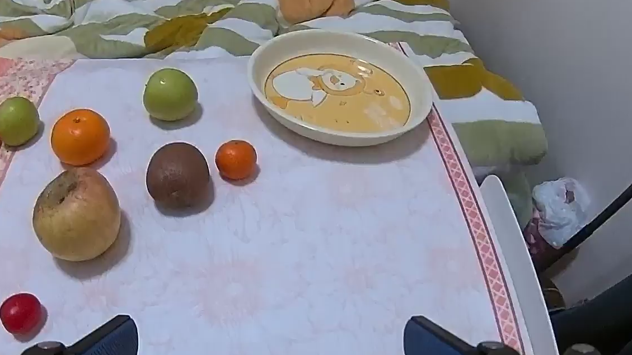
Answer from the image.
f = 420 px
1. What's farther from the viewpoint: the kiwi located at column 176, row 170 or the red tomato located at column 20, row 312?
The kiwi.
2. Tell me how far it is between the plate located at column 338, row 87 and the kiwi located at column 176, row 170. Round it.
Estimated: 23 centimeters.
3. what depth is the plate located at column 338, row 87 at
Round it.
46 centimeters, roughly.
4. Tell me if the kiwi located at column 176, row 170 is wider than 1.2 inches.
Yes.
